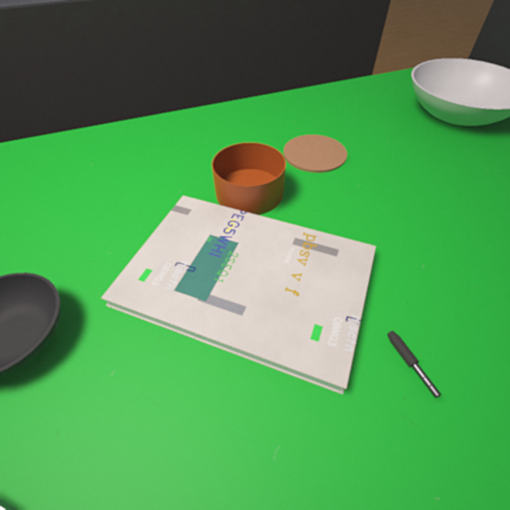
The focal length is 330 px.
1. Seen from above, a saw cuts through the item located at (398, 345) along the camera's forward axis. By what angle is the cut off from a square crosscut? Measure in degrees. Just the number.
67
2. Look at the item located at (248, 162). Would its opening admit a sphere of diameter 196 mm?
no
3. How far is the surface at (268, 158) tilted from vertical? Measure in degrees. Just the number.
0
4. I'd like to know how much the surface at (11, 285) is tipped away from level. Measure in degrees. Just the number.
64
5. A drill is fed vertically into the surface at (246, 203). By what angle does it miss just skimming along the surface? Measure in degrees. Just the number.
1
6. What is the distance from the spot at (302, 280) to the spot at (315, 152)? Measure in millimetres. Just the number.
251
